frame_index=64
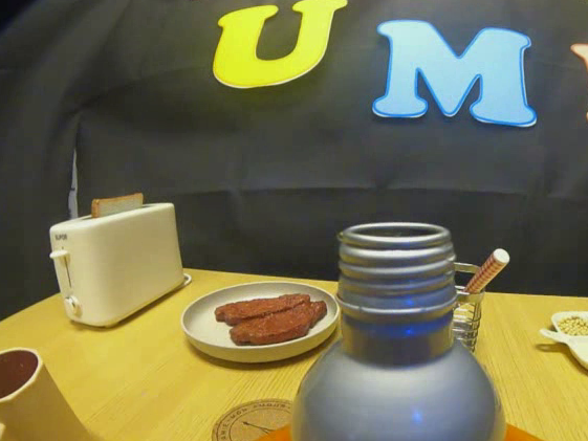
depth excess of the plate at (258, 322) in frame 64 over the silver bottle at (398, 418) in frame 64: 324 mm.
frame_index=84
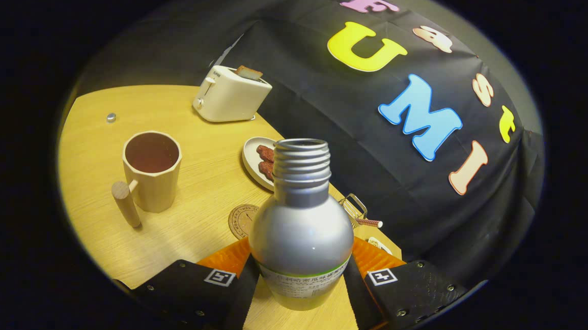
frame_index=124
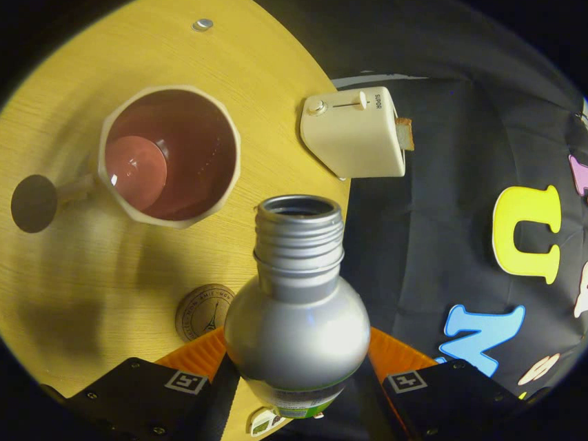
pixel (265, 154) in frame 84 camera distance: 452 mm.
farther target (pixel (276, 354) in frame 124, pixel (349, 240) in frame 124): Pixel (349, 240) in frame 124.
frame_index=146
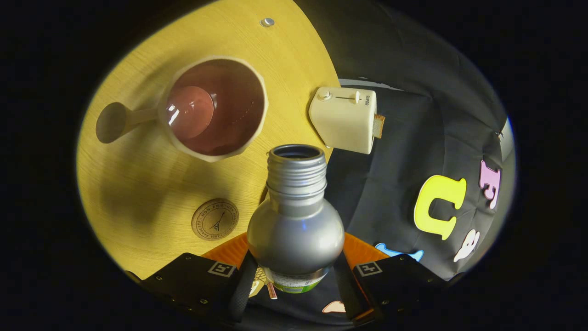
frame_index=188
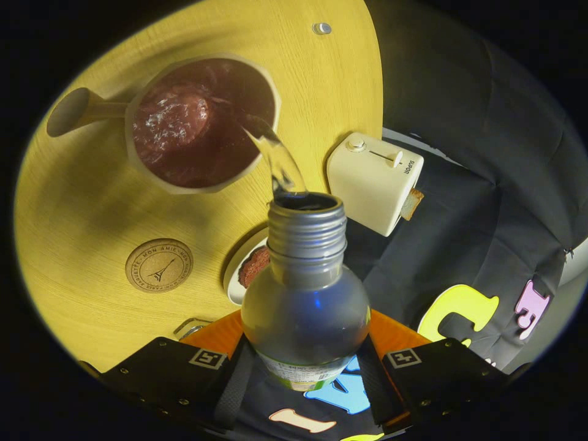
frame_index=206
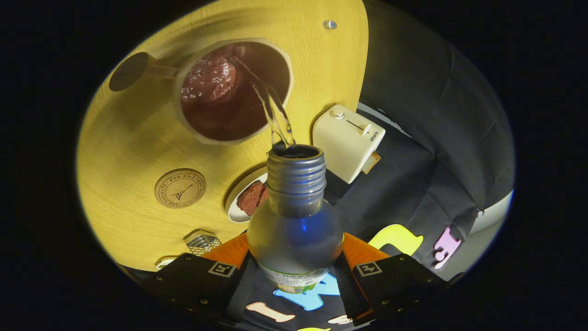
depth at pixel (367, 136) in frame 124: 324 mm.
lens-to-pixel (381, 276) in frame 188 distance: 547 mm.
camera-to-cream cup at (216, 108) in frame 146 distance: 162 mm.
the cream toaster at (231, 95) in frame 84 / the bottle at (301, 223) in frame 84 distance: 447 mm.
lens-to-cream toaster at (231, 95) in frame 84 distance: 401 mm.
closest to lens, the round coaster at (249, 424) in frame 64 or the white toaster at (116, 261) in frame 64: The round coaster.
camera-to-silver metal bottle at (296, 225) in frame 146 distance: 77 mm.
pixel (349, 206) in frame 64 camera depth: 665 mm.
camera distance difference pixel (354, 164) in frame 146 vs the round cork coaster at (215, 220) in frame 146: 378 mm.
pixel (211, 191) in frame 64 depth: 758 mm.
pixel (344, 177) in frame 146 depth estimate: 613 mm.
